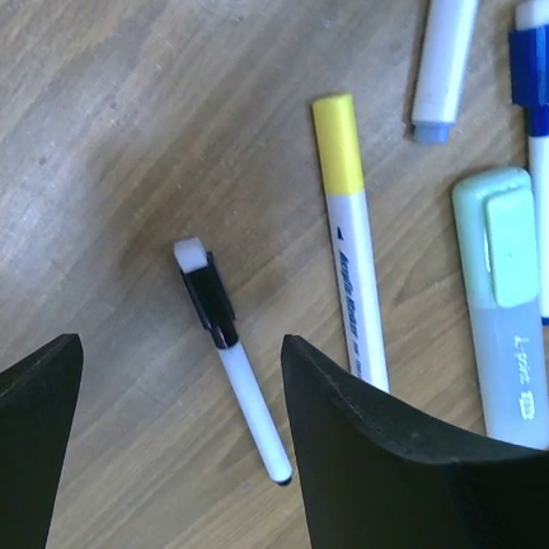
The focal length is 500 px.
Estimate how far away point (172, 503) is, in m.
0.216
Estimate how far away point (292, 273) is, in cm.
18.0
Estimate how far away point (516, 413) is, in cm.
18.9
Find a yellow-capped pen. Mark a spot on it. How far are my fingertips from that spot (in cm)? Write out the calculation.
Where the fingertips would meet: at (180, 346), depth ~ 14.9 cm
Yellow-capped pen: at (334, 121), depth ~ 15.4 cm
Ahead = object depth - fingertip depth = 15.4 - 14.9 = 0.5 cm
Right of the fingertips ~ 4.8 cm
Down from the fingertips ~ -6.9 cm
Distance = sqrt(ahead**2 + right**2 + down**2) = sqrt(0.5**2 + 4.8**2 + (-6.9)**2) = 8.4 cm
